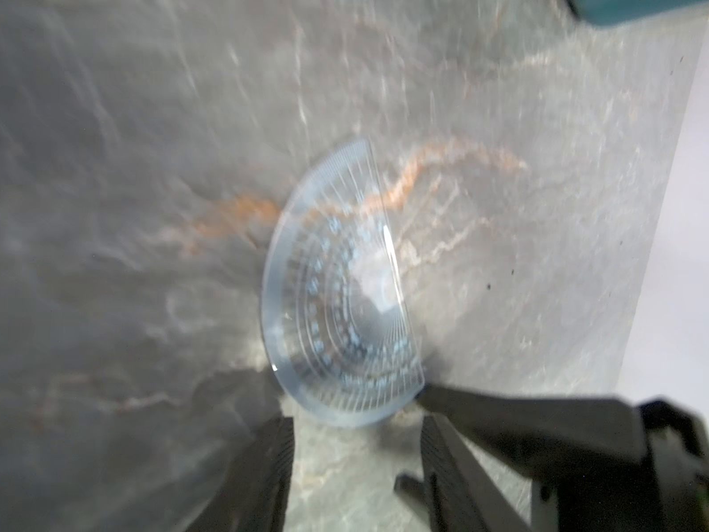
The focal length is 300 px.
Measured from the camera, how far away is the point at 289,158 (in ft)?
0.273

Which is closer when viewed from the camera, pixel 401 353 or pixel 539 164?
pixel 401 353

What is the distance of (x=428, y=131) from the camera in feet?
0.379

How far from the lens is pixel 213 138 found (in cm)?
7.1

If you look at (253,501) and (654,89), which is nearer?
(253,501)

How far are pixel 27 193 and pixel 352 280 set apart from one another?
8.1 centimetres

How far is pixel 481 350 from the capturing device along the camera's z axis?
0.574ft

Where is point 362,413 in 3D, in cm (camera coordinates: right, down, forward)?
(0.3, 5.5, 12.0)

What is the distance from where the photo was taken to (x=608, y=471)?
0.106m

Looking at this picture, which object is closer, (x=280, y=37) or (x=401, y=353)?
(x=280, y=37)

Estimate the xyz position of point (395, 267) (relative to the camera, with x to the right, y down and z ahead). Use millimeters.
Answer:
(16, 0, 118)

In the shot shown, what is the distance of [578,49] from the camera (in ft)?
0.613

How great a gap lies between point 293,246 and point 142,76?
0.162 ft

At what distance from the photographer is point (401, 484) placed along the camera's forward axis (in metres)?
0.138

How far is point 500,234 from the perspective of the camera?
6.50 inches

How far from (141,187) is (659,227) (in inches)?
27.22

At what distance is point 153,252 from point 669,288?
0.696m
